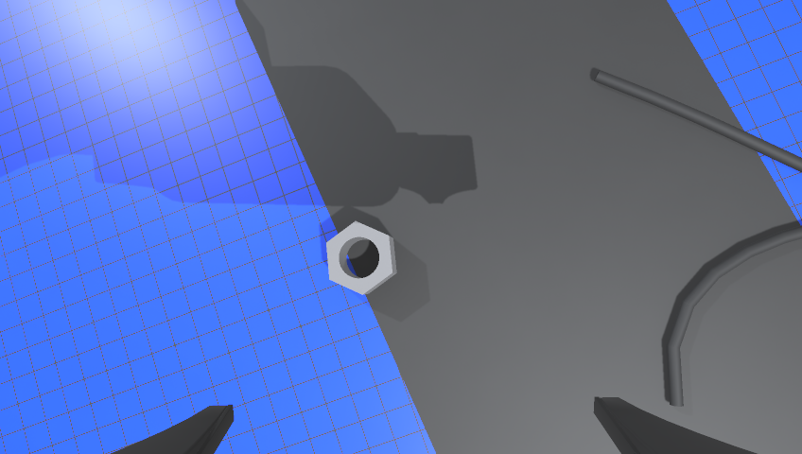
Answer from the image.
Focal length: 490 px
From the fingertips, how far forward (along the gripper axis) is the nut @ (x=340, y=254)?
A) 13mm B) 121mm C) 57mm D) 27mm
B)
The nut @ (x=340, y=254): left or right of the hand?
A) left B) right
A)
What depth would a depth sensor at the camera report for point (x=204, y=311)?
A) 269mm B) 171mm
A)
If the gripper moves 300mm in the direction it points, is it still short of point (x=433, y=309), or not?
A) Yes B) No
B)
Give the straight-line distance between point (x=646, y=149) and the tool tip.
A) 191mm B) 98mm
A)
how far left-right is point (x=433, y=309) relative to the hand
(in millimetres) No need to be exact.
right by 13mm
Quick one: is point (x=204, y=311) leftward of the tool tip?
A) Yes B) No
A)
